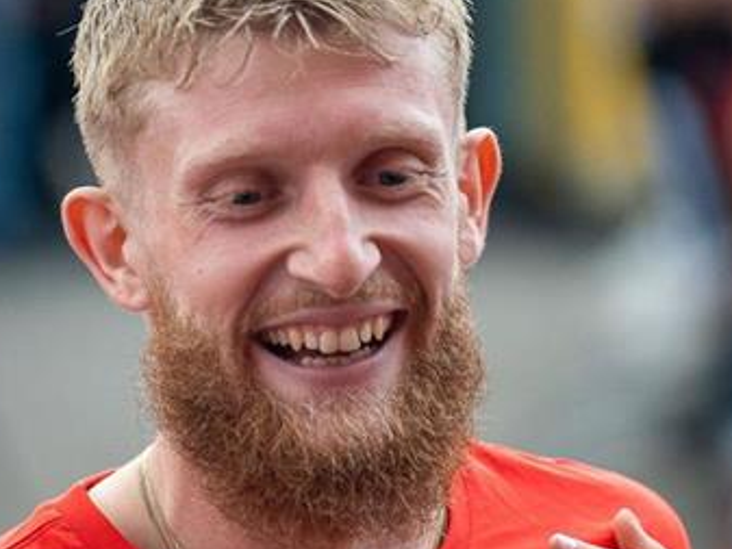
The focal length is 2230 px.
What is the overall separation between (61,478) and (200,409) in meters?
2.30

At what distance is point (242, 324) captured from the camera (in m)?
2.15

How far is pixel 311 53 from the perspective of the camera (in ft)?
6.86

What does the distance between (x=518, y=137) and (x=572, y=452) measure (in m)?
0.66

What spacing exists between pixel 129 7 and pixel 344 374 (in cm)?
41

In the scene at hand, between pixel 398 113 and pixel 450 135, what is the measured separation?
9cm

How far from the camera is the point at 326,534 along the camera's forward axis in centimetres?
220

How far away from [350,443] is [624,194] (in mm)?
2725

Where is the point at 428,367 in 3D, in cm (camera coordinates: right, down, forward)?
(6, 9, 221)

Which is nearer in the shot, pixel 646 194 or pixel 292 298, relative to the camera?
pixel 292 298

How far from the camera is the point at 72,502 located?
2.26m

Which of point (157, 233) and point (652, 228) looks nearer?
point (157, 233)

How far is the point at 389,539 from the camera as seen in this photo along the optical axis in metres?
2.24

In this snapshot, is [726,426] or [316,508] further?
[726,426]

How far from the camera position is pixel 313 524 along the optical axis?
2199 mm

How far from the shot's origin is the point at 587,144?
471cm

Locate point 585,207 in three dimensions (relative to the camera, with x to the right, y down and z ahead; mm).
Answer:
(464, -142, 4729)

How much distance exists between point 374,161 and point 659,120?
2805 millimetres

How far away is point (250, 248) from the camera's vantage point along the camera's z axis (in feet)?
6.89

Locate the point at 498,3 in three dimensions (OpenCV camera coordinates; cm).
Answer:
(26, -54, 444)

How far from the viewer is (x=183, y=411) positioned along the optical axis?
2.20 metres
